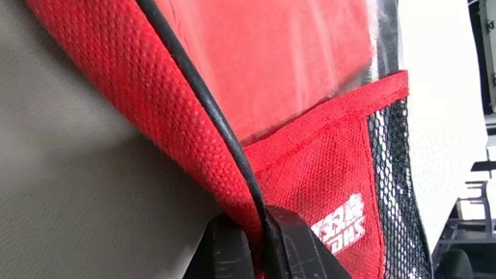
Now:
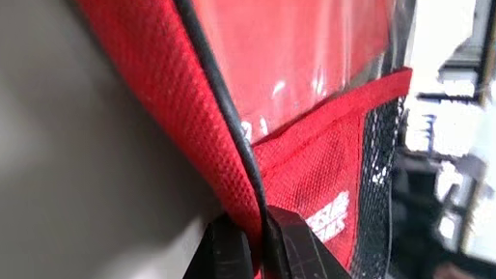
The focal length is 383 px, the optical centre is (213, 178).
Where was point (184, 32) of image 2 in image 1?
moved
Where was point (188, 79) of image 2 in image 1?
moved
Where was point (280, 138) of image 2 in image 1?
moved
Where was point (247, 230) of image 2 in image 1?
on the gripper
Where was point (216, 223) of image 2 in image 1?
on the gripper
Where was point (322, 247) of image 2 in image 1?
on the gripper
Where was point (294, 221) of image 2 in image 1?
on the gripper
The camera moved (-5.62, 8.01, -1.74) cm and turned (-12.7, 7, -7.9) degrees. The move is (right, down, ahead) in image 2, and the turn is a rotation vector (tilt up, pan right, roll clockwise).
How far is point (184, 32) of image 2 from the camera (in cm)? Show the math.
Match in image 1: it moved, so can't triangulate
Estimated depth ≈ 6.1 cm
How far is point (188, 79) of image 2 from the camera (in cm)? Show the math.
Match in image 1: it moved, so can't triangulate
Estimated depth ≈ 6.3 cm
